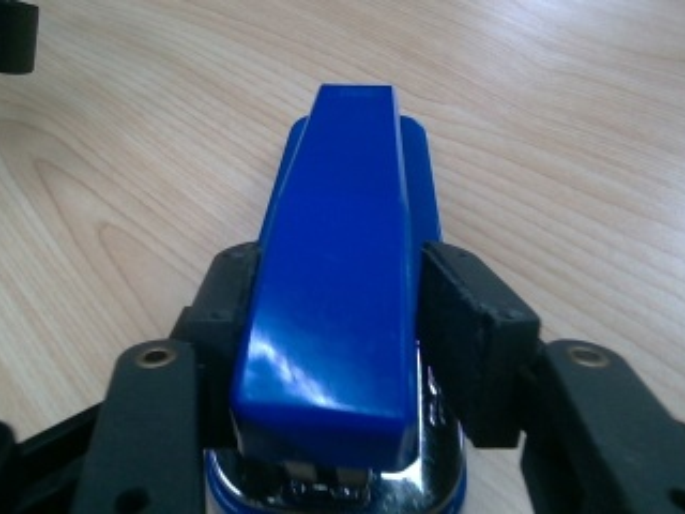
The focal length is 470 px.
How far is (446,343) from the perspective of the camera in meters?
0.08

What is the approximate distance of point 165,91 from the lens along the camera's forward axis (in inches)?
7.84

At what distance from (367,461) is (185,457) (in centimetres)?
2.8

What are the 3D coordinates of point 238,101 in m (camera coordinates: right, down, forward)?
(-0.044, -0.066, 0.194)

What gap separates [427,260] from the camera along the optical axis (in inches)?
3.61

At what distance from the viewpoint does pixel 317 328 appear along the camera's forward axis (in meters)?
0.07

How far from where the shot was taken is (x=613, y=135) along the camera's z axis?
179 millimetres

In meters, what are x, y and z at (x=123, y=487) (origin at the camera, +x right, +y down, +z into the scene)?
(-0.022, 0.023, 0.045)

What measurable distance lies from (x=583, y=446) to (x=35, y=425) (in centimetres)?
12.3

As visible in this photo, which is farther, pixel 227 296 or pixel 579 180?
pixel 579 180

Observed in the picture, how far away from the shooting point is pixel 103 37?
22.8 centimetres

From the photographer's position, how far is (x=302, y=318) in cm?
7.3

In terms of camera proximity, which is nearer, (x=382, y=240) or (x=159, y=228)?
(x=382, y=240)

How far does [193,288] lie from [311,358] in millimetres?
81

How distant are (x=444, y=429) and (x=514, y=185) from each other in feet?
0.34

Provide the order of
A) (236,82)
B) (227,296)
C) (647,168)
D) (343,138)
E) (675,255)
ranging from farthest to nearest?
(236,82), (647,168), (675,255), (343,138), (227,296)

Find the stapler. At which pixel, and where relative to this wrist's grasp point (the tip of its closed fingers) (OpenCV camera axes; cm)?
(339,245), offset (0.0, -0.9, -2.9)

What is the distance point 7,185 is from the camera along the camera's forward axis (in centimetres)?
16.5
